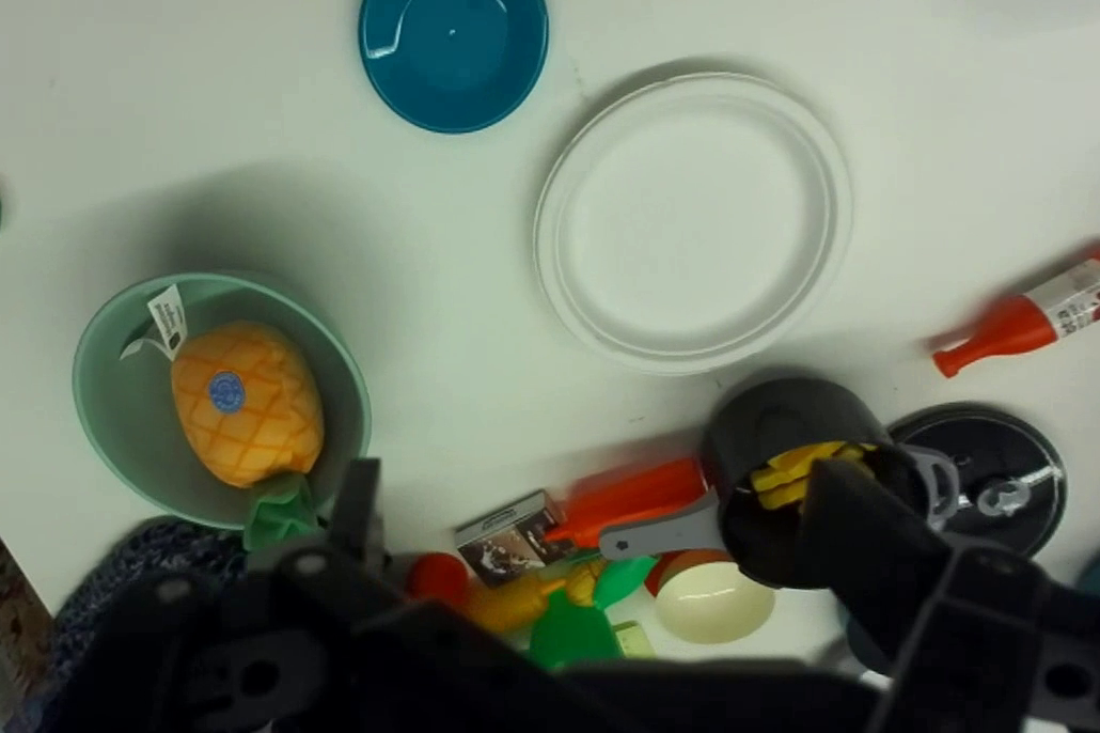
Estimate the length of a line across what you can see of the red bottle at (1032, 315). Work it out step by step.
Physical size ≈ 3.4 cm
Opposite edges: (1020, 291), (1046, 345)
Size in pixels = √((1046 − 1020)² + (345 − 291)²) = 60 px
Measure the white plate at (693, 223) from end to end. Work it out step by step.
Physical size ≈ 17.2 cm
Opposite edges: (585, 341), (797, 101)
Size in pixels = √((797 − 585)² + (341 − 101)²) = 320 px
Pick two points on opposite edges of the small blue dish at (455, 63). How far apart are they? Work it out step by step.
Physical size ≈ 9.5 cm
Opposite edges: (363, 67), (543, 67)
Size in pixels = 543 − 363 = 180 px
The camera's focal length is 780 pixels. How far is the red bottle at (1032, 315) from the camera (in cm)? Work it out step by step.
Distance from the camera = focal length × physical size / size in pixels = 780 × 3.4 / 60 = 44.2 cm
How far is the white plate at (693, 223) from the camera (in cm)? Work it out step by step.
Distance from the camera = focal length × physical size / size in pixels = 780 × 17.2 / 320 = 41.9 cm
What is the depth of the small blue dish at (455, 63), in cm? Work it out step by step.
Distance from the camera = focal length × physical size / size in pixels = 780 × 9.5 / 180 = 41.2 cm
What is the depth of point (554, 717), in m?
0.08
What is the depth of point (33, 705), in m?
1.06
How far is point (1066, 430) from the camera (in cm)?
51.1
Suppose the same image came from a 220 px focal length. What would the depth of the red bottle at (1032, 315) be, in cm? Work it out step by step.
Distance from the camera = focal length × physical size / size in pixels = 220 × 3.4 / 60 = 12.5 cm
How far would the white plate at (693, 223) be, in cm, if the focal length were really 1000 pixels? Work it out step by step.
Distance from the camera = focal length × physical size / size in pixels = 1000 × 17.2 / 320 = 53.8 cm
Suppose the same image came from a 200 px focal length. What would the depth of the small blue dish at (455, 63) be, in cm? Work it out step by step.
Distance from the camera = focal length × physical size / size in pixels = 200 × 9.5 / 180 = 10.6 cm
